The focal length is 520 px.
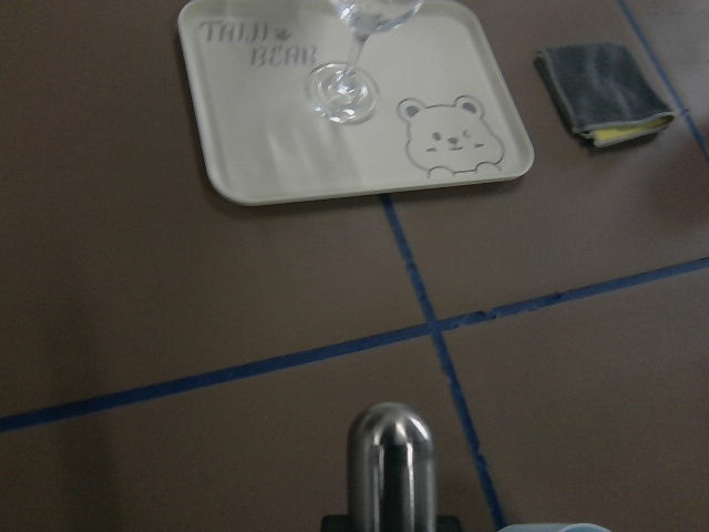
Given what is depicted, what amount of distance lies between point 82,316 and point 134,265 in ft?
0.151

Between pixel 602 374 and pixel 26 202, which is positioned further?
pixel 602 374

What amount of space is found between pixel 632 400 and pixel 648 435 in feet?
0.096

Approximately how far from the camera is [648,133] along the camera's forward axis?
0.508 metres

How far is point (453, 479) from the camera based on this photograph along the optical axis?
36.7cm

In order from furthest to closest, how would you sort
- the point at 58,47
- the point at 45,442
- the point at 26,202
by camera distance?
1. the point at 58,47
2. the point at 26,202
3. the point at 45,442

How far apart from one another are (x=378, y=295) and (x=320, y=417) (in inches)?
3.81

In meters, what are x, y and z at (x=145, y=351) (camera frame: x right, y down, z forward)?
(-0.138, 0.055, 0.340)

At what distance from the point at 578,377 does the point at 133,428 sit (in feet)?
1.075

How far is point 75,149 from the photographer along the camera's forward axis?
14.37 inches

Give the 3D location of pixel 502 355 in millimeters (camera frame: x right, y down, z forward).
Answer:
(113, 66, 396)

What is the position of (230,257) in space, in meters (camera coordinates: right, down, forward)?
(-0.088, -0.008, 0.368)

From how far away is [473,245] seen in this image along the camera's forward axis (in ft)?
1.356

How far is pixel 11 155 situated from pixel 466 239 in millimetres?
336

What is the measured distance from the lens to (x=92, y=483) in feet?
1.028

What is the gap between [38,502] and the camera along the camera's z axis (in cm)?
30.4

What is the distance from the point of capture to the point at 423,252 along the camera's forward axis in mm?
401

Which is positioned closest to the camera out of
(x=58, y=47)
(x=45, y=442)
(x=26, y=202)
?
(x=45, y=442)

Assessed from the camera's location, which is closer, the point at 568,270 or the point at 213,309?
the point at 213,309

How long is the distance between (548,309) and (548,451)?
10.8 cm

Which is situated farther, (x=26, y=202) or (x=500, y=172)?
(x=500, y=172)

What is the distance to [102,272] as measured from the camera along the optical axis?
1.136 feet

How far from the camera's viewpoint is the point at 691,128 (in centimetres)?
52.5
